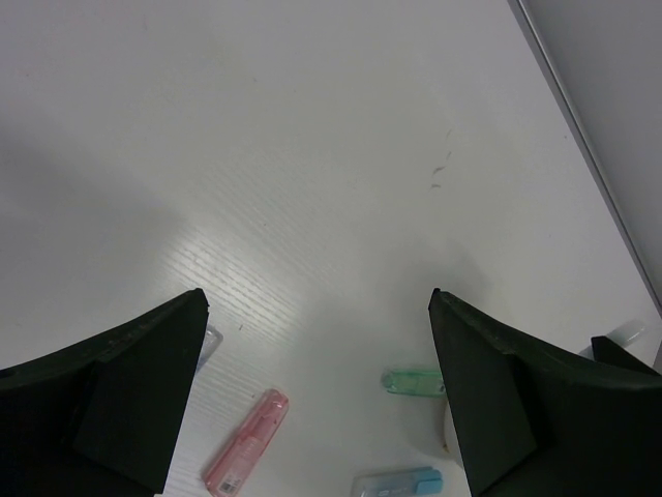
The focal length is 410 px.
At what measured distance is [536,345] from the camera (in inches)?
3.58

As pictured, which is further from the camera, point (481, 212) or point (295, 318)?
point (481, 212)

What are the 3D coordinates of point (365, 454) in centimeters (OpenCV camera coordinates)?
(3.0, 19.7, 38.7)

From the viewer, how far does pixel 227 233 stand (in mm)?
291

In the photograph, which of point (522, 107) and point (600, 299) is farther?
point (600, 299)

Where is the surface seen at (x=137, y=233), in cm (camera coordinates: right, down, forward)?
(-12.6, -1.0, 25.8)

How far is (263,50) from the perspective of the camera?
29.4cm

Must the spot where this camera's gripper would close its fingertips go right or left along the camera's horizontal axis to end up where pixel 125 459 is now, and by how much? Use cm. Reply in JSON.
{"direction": "left", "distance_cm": 4.1}

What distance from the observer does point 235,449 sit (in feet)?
1.00

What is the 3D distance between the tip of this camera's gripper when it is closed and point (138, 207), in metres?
0.17

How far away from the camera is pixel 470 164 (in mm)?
437

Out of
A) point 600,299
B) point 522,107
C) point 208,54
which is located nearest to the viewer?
point 208,54

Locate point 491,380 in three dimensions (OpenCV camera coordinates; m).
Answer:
(0.036, 0.030, 0.093)

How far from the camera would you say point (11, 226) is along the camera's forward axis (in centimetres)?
22.1

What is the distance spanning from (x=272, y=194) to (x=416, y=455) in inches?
12.52

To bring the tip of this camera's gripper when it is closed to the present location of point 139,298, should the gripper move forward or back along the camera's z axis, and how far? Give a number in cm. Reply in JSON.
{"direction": "forward", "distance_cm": 11.2}

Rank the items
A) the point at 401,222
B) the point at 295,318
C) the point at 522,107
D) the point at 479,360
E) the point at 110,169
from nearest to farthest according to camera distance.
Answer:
the point at 479,360
the point at 110,169
the point at 295,318
the point at 401,222
the point at 522,107

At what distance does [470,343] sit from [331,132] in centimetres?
26.0

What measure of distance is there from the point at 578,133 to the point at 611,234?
0.631 ft

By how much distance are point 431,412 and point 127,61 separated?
16.50 inches

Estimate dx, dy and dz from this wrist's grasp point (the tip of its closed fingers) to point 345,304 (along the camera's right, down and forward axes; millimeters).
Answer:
(17, 31, 209)

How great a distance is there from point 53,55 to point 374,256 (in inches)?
10.63

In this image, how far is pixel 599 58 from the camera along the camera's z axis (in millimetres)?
517

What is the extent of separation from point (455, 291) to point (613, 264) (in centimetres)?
40.4

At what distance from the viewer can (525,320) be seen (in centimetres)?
52.9

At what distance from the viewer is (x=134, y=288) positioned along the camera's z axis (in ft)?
0.85

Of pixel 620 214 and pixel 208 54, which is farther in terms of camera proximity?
pixel 620 214
